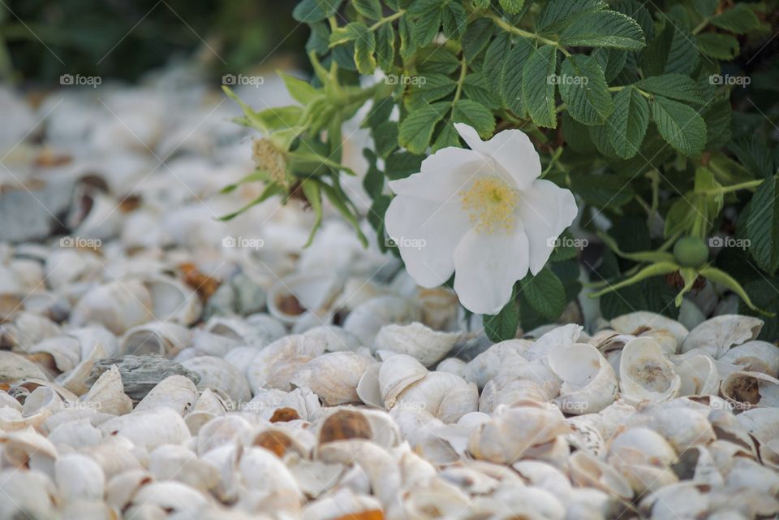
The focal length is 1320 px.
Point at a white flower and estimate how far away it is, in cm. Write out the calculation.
Location: (479, 218)
Edges: (404, 262), (547, 180)
Size in the image = √((547 - 404)² + (262 - 180)²) = 165 px
Actual size ≈ 6.7 cm
Depth = focal length · actual size / size in the image = 1320 · 6.7 / 165 = 53.6 cm
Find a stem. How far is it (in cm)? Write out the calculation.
Location: (525, 32)
Edges: (485, 15), (570, 53)
Size in the image = √((570 - 485)² + (53 - 15)²) = 93 px
Actual size ≈ 3.7 cm
Depth = focal length · actual size / size in the image = 1320 · 3.7 / 93 = 52.5 cm
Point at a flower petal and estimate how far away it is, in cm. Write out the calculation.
Location: (442, 175)
Edges: (395, 192), (484, 158)
Size in the image = √((484 - 395)² + (192 - 158)²) = 95 px
Actual size ≈ 3.9 cm
Depth = focal length · actual size / size in the image = 1320 · 3.9 / 95 = 54.2 cm
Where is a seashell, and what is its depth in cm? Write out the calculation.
Location: (515, 433)
Edges: (468, 449), (563, 418)
Size in the image = √((563 - 468)² + (449 - 418)²) = 100 px
Actual size ≈ 3.5 cm
Depth = focal length · actual size / size in the image = 1320 · 3.5 / 100 = 46.2 cm
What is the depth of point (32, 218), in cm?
74.3
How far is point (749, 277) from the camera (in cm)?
58.5
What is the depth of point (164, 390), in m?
0.53
